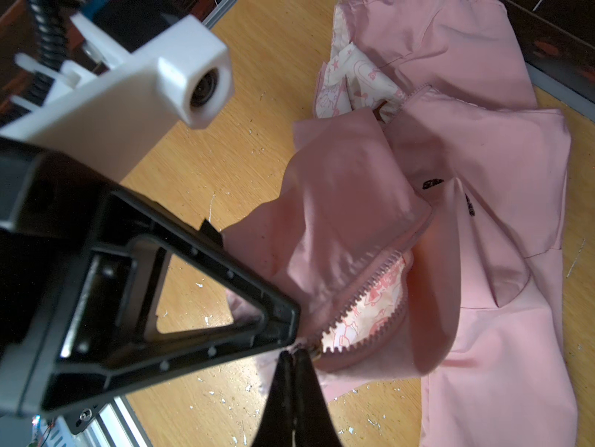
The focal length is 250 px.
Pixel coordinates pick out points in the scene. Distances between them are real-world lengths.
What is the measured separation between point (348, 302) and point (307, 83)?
37.8cm

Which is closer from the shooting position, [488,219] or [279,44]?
[488,219]

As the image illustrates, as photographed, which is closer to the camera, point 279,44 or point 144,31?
point 144,31

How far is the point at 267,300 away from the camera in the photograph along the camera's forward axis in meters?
0.10

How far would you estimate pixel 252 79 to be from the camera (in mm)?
417

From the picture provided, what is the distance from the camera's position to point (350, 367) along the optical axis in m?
0.11

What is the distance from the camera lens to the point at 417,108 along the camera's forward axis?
0.904 feet

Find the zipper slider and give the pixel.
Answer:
(315, 349)

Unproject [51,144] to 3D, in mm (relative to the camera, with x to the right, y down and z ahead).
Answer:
(-81, -24, 79)

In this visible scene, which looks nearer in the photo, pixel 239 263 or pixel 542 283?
pixel 239 263

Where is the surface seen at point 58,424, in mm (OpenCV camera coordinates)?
(-350, 274, 358)

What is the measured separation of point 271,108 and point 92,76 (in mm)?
329

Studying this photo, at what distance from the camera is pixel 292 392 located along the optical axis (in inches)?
2.81

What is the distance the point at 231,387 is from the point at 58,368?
0.32 metres

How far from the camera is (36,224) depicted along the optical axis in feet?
0.19

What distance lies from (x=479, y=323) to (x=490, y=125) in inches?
7.41

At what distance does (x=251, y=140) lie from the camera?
0.40 meters

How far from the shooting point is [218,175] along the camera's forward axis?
399 millimetres
